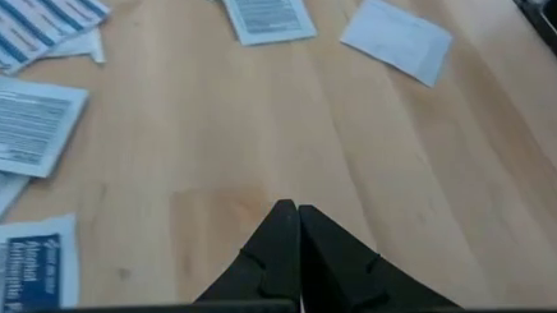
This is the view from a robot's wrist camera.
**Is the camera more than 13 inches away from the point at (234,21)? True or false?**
false

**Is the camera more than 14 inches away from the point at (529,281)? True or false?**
false

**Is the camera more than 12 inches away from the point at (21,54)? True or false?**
false

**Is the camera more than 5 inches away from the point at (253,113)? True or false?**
true

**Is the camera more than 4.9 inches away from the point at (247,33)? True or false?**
true

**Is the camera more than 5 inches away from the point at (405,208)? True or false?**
true

